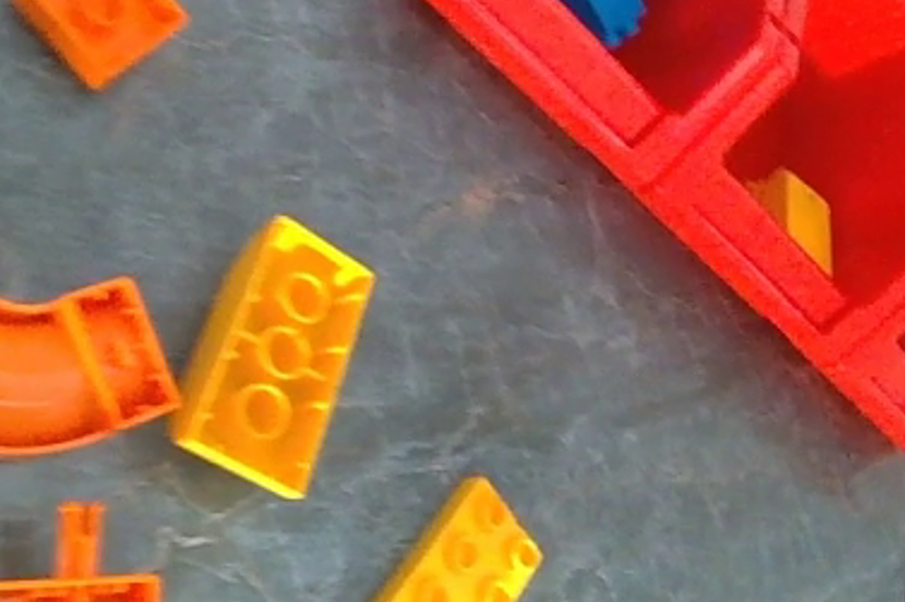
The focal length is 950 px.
On a mirror-reversed display of this view, which side of the orange square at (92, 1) would the yellow brick at (267, 365) show up on, right or left?
a) left b) right
Answer:
a)
If you rotated this photo by 180 degrees, would the yellow brick at (267, 365) be the lower of the two, compared with the orange square?
a) yes b) no
Answer:
b)
To reach the orange square from the image centre, should the gripper move away from or towards the image's left edge?
a) towards b) away from
Answer:
a)
If the photo were flipped upside down, which of the yellow brick at (267, 365) or the orange square would end up nearer the bottom edge?
a) the yellow brick b) the orange square
Answer:
b)
Would the yellow brick at (267, 365) get closer to the centre if the camera's view shifted right?
a) no b) yes
Answer:
a)
